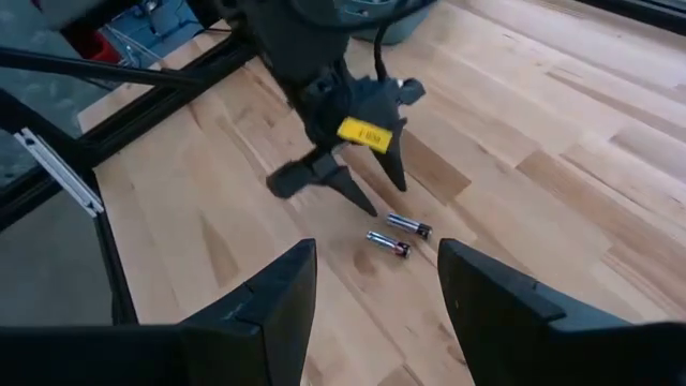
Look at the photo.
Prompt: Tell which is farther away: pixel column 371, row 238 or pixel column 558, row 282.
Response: pixel column 371, row 238

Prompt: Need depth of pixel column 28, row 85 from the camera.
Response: about 174.8 cm

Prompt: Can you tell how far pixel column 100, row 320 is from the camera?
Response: about 42.2 cm

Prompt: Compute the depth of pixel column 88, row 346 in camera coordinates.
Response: about 3.4 cm

